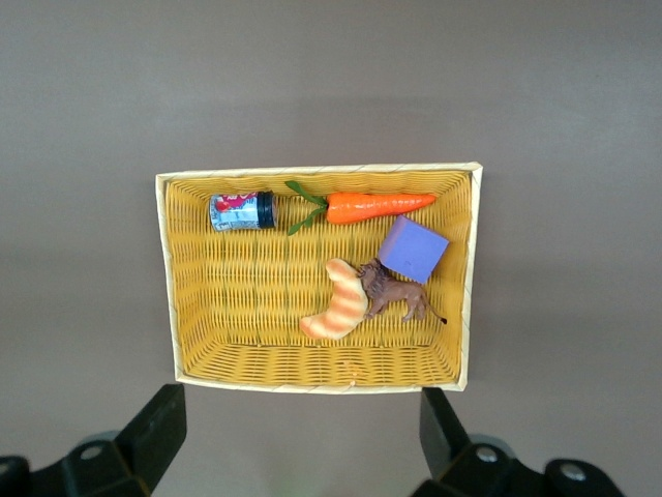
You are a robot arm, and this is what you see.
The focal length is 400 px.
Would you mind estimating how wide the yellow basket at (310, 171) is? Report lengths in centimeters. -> Probably around 38.2 cm.
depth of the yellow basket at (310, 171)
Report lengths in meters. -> About 0.470 m.
